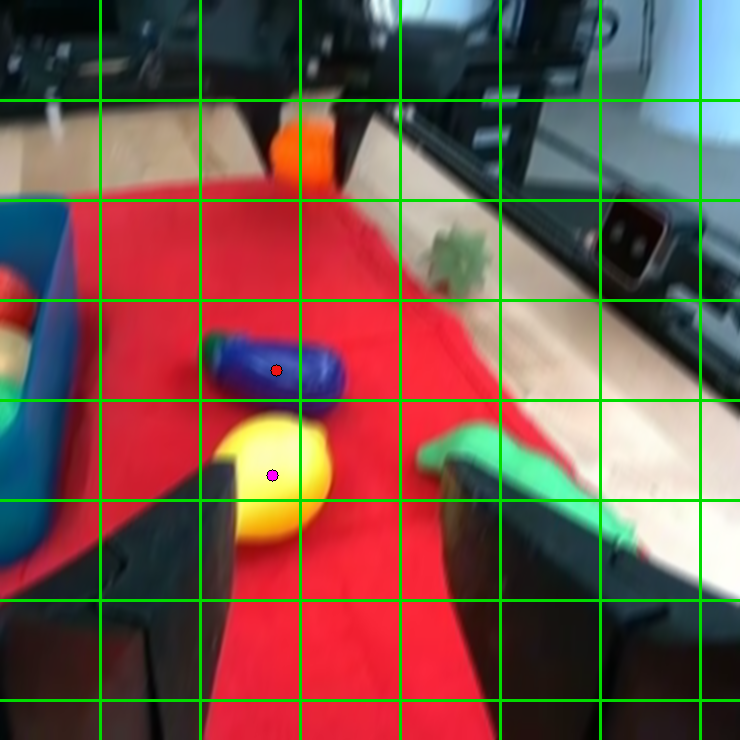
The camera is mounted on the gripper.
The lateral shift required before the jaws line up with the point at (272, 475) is 0.5in to the left.
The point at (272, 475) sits 9.1in from the camera.
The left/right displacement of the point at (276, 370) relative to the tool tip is 0.5in to the left.
